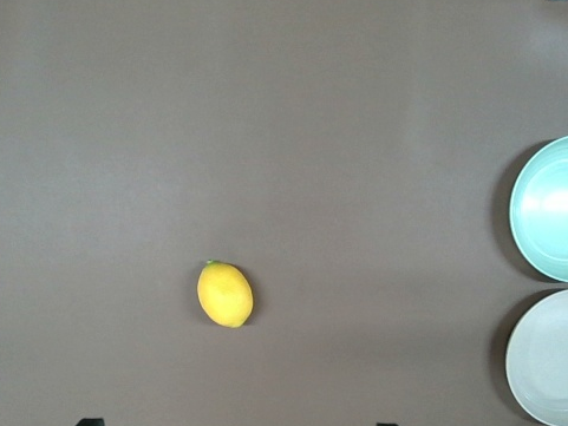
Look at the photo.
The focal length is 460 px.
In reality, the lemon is 7.7 cm wide.
